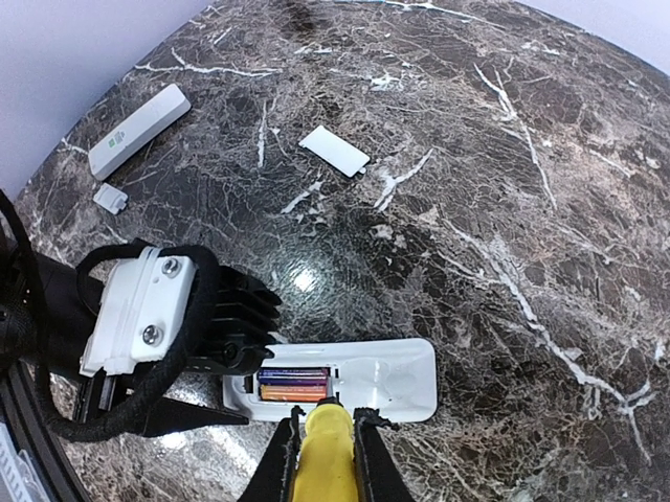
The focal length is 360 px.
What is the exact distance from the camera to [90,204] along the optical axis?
34.4cm

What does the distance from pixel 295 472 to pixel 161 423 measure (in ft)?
0.362

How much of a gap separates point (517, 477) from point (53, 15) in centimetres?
71.7

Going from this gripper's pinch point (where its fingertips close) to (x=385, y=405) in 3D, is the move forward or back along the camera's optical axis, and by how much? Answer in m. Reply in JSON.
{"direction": "forward", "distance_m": 0.090}

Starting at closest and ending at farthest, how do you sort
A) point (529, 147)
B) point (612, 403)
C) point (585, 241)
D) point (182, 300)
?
point (182, 300)
point (612, 403)
point (585, 241)
point (529, 147)

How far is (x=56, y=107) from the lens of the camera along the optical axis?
411mm

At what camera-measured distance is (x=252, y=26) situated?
41.4 cm

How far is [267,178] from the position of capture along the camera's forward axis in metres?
0.293

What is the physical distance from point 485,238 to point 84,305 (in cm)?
24.2

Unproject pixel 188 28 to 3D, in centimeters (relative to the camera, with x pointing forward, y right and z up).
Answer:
(46.6, -21.6, 35.4)

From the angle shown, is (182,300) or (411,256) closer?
(182,300)

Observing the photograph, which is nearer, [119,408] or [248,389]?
[119,408]

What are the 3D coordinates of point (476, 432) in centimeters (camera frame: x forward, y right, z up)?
(18.3, 9.1, -10.8)

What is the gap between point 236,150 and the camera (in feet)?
1.036

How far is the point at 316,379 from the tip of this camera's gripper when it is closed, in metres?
0.104

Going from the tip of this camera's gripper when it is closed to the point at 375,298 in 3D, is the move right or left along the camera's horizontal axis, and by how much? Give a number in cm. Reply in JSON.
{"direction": "right", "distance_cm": 3.2}

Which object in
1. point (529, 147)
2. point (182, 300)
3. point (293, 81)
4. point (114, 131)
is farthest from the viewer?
point (114, 131)

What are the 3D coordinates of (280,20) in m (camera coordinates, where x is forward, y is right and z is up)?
(0.404, -0.059, 0.306)

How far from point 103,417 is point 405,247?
206mm

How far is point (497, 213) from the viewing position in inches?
9.25

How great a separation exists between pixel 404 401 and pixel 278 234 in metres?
0.150

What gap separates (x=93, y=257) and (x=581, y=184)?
320mm

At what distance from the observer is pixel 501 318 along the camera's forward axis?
207 mm

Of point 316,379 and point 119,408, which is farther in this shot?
point 316,379

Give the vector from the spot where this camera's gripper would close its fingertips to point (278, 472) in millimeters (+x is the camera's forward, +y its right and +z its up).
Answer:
(-29, -10, 6)

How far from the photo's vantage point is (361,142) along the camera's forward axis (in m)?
0.286

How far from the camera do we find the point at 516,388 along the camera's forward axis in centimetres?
18.7
